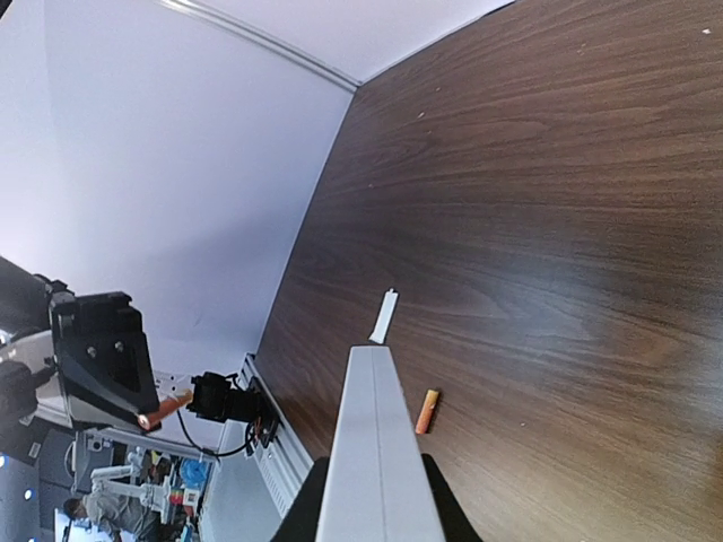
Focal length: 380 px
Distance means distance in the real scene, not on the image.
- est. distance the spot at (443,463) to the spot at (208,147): 78.1 centimeters
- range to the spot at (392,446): 7.8 centimeters
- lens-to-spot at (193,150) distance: 76.9 centimeters
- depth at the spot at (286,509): 49.3 centimeters
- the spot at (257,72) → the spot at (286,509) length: 90.4 centimeters
